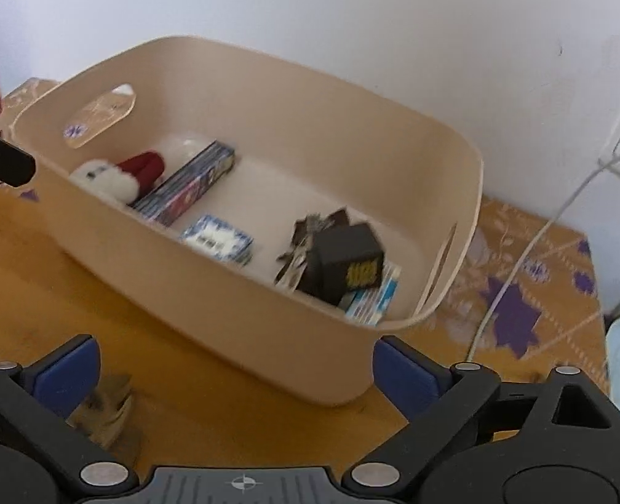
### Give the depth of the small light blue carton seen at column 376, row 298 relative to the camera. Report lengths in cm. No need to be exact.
30 cm

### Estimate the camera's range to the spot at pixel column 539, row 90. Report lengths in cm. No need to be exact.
38 cm

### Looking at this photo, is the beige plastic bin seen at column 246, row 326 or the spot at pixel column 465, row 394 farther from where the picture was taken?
the beige plastic bin seen at column 246, row 326

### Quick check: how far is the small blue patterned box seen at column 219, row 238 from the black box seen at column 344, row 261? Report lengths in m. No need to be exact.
0.12 m

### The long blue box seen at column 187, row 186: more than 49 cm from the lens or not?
no

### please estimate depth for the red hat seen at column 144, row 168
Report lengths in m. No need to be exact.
0.37 m

